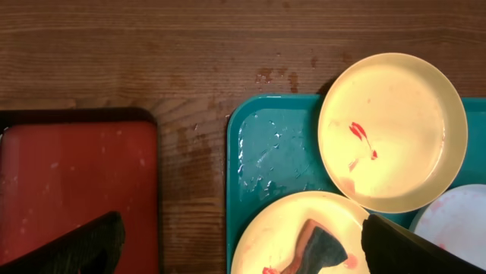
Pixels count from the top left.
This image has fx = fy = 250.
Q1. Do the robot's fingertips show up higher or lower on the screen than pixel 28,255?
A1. Higher

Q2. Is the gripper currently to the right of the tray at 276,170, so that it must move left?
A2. Nope

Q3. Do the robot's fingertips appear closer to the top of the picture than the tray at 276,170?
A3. Nope

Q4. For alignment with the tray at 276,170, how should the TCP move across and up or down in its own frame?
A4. Right by 3.9 centimeters and down by 9.4 centimeters

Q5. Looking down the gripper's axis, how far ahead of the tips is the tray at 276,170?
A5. About 18.0 centimeters

